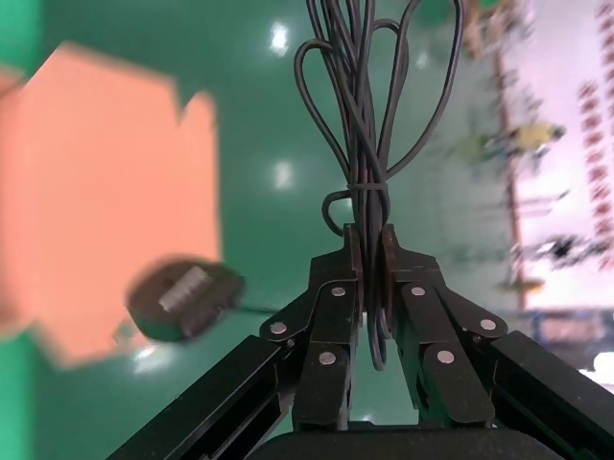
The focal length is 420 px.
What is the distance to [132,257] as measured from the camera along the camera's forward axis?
0.478 meters

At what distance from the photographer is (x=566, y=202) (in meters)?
2.996

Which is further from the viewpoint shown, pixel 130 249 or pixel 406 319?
pixel 130 249

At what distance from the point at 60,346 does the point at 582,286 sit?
3422 mm

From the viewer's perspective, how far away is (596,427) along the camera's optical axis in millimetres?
68

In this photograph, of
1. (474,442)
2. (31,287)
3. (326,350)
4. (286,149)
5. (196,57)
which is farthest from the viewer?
(286,149)

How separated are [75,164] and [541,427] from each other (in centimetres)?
46.7

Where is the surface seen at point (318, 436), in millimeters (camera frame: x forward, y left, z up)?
(67, -2, -33)

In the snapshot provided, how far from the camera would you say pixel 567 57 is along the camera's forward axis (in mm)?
2988

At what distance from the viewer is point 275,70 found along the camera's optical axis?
2.349 feet

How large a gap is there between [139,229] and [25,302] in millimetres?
126

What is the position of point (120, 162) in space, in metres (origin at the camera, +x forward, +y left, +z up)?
(0.475, 0.202, 0.074)

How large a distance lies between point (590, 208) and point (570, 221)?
0.174 meters

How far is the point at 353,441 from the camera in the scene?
0.065m

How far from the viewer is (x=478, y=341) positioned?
0.312 ft

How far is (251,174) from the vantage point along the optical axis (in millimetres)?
644

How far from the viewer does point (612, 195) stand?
114.65 inches

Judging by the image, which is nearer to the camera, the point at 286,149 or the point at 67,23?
the point at 67,23

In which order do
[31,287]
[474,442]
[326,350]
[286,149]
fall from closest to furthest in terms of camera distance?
[474,442]
[326,350]
[31,287]
[286,149]

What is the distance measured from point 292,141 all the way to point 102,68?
0.329m

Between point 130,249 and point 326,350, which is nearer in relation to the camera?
point 326,350

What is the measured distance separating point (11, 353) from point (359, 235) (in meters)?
0.446

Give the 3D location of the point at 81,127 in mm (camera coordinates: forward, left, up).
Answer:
(448, 230, 104)
